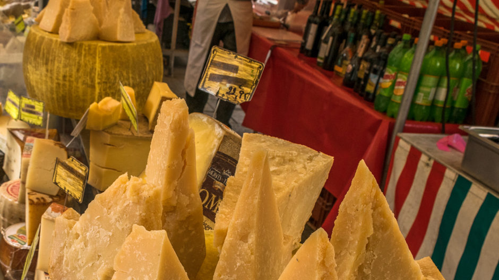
[request] Checking: how far is the green plastic bottle at <429, 81> from my camera right now, in mm? Just the number.
[reply] 2427
[request] Find the depth of the spot at pixel <459, 273>. [mm] Just the number.
[reply] 1959
[request] dist the green plastic bottle at <429, 81> to the spot at pixel <459, 273>, in mm? Just the number.
[reply] 803
[request] Give me the depth of the spot at pixel <256, 200>. [mm] Just the number.
[reply] 795
[request] Checking: how far is the spot at pixel <99, 236> from my camera right now, in mm? Just the number.
[reply] 865
[request] Can you tell how far the spot at pixel <95, 279> is from the camera, in mm? Just the number.
[reply] 862
[request] need distance the spot at pixel <256, 200> to the spot at pixel <95, 279>
[mm] Just the number.
[reply] 226
